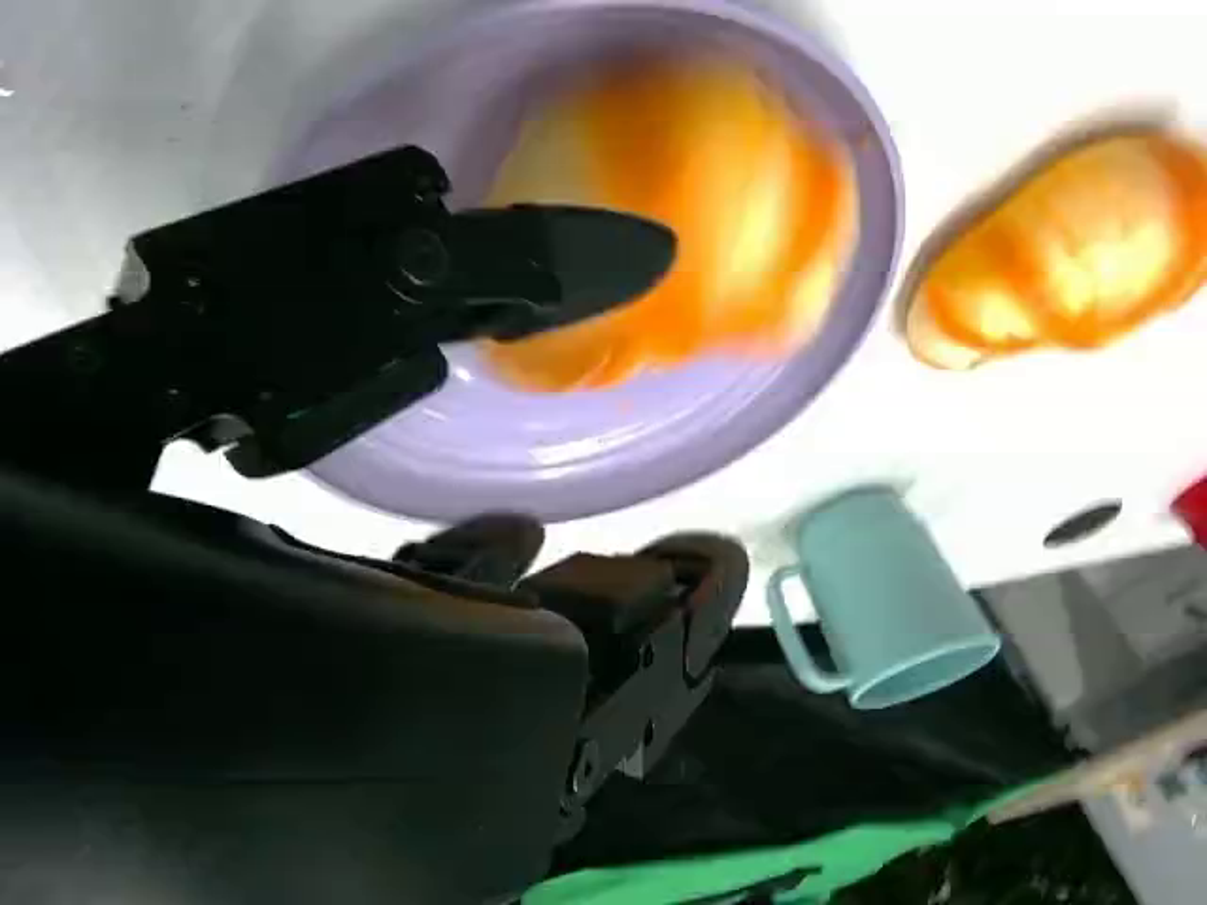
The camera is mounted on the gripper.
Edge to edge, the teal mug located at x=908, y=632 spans 4 inches.
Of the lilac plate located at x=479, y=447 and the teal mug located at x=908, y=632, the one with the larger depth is the teal mug.
